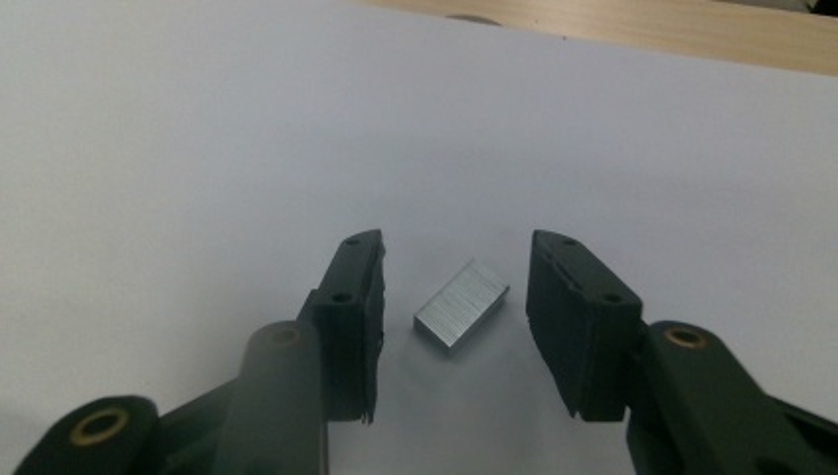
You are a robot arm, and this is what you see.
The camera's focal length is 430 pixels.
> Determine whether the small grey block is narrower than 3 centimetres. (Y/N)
Y
